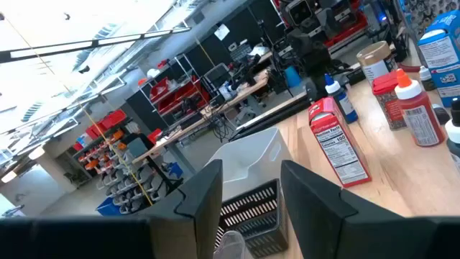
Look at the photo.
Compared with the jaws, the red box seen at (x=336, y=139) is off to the right.
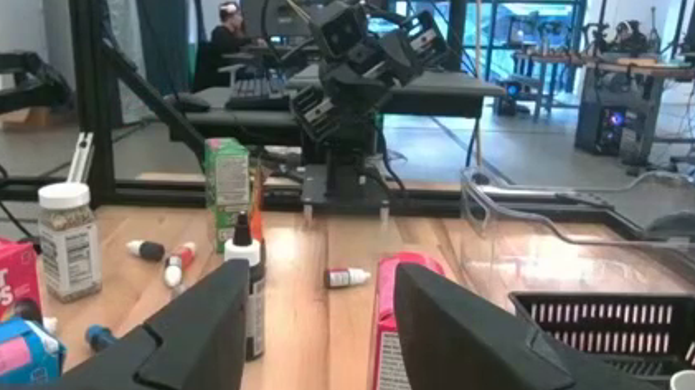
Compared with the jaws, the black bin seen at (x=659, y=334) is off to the right.
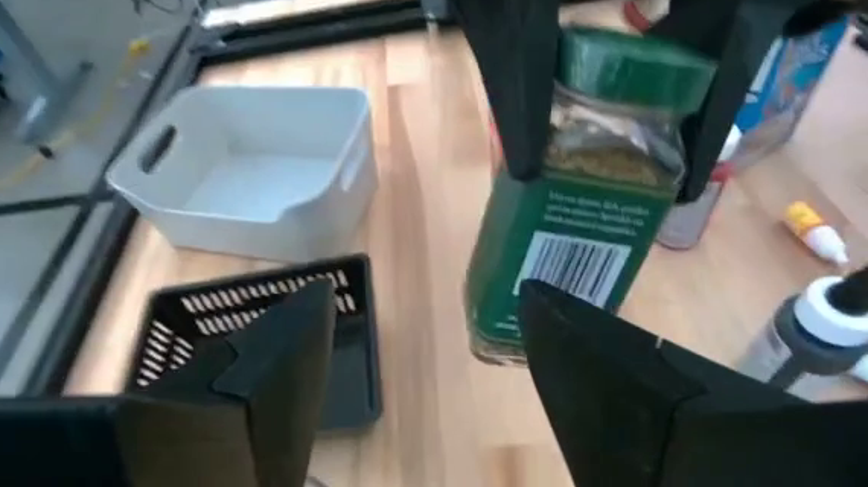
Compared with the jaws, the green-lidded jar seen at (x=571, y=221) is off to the right.
